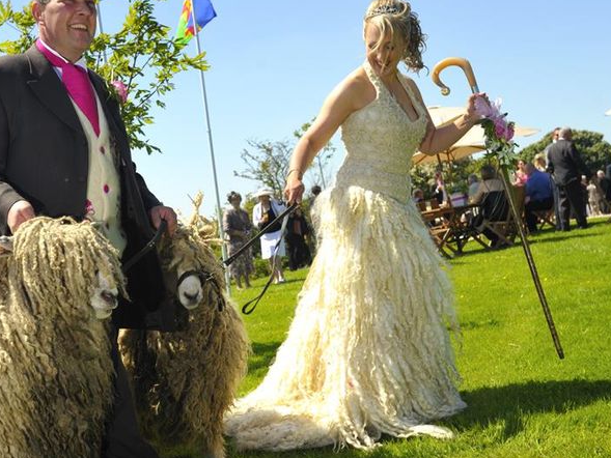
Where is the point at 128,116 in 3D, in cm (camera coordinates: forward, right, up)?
(691, -160, 101)

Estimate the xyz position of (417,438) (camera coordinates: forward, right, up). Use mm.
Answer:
(4701, 672, -1267)

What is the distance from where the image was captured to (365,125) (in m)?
5.19

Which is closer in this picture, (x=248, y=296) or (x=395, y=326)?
(x=395, y=326)

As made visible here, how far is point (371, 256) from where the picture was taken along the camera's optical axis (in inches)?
202

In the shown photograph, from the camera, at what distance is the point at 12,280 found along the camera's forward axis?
3159 millimetres

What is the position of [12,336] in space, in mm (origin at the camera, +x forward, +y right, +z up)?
(3082, -1199, -440)

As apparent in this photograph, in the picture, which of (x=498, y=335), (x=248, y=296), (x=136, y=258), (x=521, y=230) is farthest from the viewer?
(x=248, y=296)

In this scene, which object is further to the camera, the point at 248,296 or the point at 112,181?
the point at 248,296

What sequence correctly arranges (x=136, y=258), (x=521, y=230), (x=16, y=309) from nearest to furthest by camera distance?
(x=16, y=309) → (x=136, y=258) → (x=521, y=230)

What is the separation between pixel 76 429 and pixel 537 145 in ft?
186

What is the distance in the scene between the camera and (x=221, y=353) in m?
4.47

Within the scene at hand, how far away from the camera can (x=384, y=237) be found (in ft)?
16.9

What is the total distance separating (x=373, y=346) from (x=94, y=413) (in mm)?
2181

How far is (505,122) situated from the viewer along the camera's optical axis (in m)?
5.73

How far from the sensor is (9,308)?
10.3 ft

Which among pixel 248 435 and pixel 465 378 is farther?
pixel 465 378

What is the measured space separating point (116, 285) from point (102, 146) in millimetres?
956

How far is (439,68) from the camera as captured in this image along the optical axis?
221 inches

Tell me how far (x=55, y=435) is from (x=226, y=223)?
532 inches

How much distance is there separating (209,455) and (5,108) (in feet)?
7.91

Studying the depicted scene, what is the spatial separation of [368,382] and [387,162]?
4.85ft

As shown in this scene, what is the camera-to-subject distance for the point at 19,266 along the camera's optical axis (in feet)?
10.3
